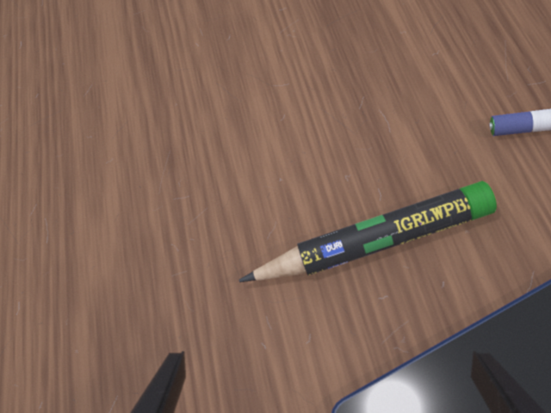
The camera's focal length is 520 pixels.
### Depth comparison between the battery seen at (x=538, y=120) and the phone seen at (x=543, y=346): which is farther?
the battery

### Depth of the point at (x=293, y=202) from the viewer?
about 0.276 metres

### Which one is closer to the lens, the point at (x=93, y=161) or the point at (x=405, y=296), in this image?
the point at (x=405, y=296)

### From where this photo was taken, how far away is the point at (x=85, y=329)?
about 0.270 metres

